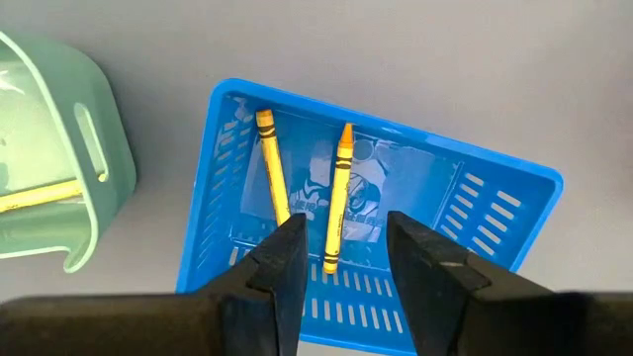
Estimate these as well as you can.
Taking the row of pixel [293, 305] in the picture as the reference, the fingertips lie above it.
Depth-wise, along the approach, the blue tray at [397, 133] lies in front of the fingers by 3 cm.
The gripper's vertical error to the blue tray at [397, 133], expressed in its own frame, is 3 cm up.
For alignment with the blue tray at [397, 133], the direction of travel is right.
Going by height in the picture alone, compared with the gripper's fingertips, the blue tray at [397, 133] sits higher.
